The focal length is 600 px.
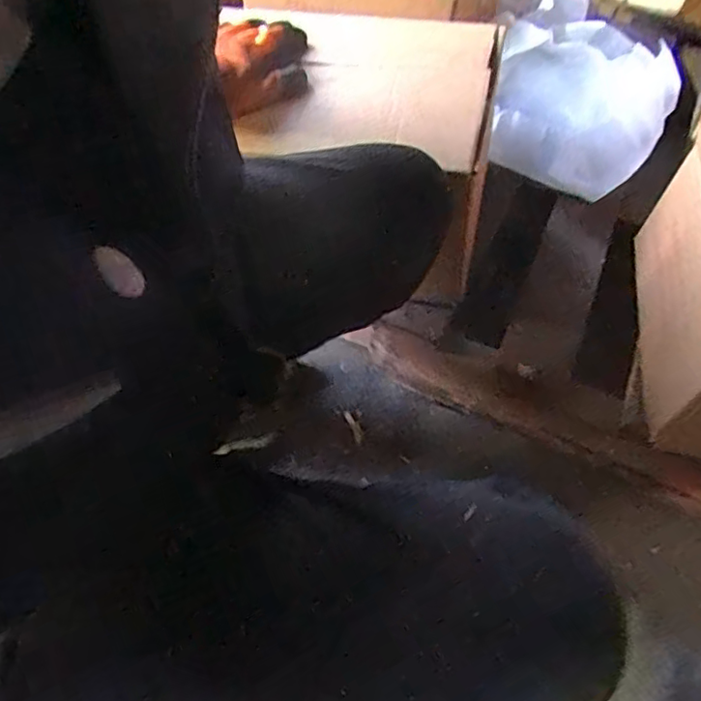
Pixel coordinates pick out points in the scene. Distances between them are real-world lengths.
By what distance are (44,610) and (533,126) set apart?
843 mm

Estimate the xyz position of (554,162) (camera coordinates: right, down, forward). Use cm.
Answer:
(29.3, -26.9, 85.0)

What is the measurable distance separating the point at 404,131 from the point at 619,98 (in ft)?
1.479

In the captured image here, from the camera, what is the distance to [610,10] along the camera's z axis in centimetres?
130.7

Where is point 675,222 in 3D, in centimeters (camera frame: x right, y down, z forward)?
(37.9, -14.9, 68.8)

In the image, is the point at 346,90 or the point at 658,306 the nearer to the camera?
the point at 346,90

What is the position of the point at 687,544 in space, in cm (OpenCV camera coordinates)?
(42.0, 24.2, 73.5)

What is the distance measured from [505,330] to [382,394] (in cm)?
19.6

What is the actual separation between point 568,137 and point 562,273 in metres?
0.206

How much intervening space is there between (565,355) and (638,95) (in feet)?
1.375

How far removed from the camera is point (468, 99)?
61.6 cm

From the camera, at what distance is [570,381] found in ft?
2.418

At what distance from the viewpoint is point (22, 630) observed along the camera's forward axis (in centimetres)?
30.7

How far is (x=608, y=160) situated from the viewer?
82.4 cm

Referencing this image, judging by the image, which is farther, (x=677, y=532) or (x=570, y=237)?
(x=570, y=237)

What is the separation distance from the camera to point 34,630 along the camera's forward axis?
0.309 meters

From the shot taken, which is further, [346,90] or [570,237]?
[570,237]

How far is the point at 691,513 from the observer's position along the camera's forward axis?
71.2 cm

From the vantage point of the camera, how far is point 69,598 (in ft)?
1.059

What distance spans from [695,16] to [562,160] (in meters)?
0.528

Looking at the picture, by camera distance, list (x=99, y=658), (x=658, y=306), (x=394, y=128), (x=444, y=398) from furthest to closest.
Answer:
1. (x=444, y=398)
2. (x=658, y=306)
3. (x=394, y=128)
4. (x=99, y=658)

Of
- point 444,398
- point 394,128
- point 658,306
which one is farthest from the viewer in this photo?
point 444,398

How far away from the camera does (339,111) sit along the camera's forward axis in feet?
2.053
